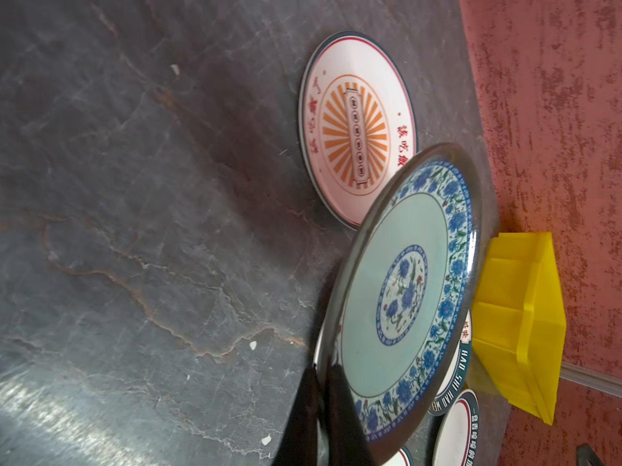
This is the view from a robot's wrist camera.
Operator: Quick one: the sunburst plate at 355,129 nearer the lens than the blue-green floral plate at 404,290? (yes/no)
Robot: no
Operator: How much distance separates the camera from the point at 388,145? No need to be exact.
Robot: 31 cm
Operator: Please report how much more distance separates the camera from the bin at 518,315 than from the point at 255,16. No need to be exact.
Robot: 22 cm
Operator: Tell me how far into the scene the point at 535,284 sits, measured from the camera. No need to be exact.
Robot: 43 cm
